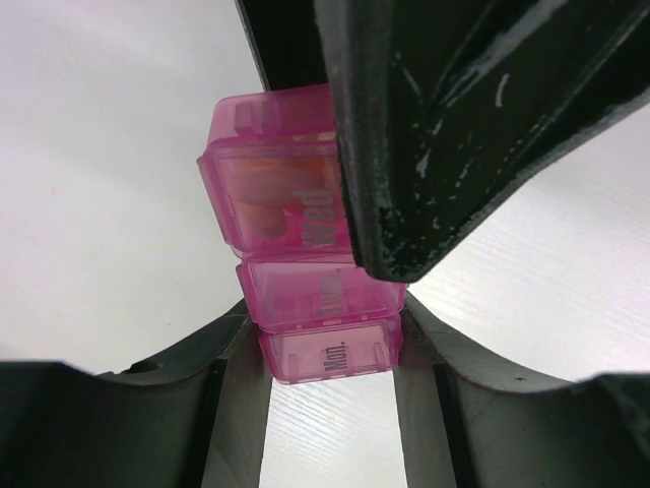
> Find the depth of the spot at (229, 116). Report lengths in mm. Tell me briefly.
Depth: 78 mm.
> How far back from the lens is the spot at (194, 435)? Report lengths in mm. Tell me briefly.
The spot at (194, 435) sits about 61 mm away.
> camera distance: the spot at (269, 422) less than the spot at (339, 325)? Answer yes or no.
No
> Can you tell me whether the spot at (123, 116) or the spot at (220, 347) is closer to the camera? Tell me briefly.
The closer one is the spot at (220, 347).
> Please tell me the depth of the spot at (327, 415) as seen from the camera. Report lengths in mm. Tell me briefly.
258 mm.
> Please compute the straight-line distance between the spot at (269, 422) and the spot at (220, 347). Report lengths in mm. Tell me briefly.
Estimated: 198 mm.
